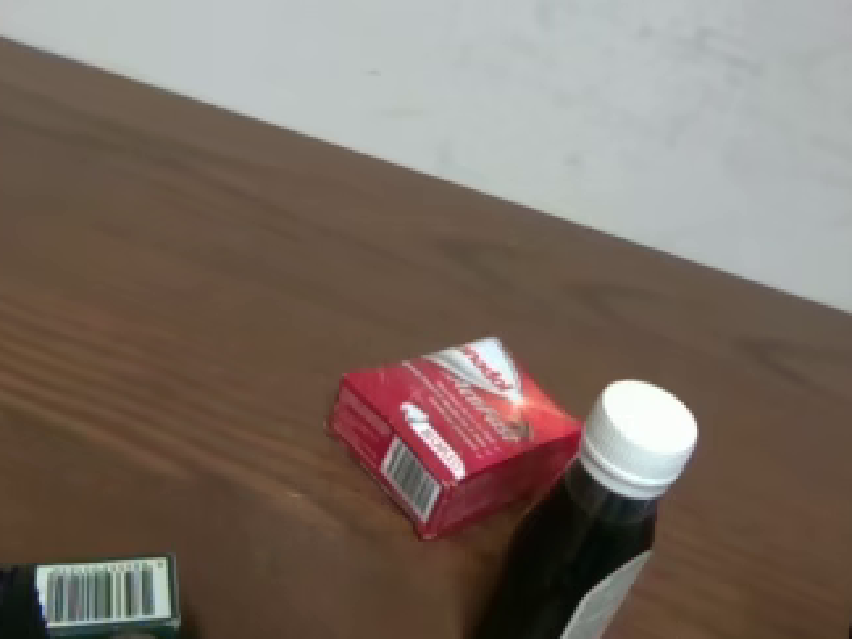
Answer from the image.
What's the along-axis gap between the gripper tips and the bottle at (585, 537)?
Options: 60 mm | 127 mm
=> 127 mm
Identify the one nearer the gripper fingertips: the white cap at (642, 429) or the red box at (450, 427).
Options: the white cap | the red box
=> the white cap
The bottle at (585, 537) left of the gripper?
Options: No | Yes
=> No
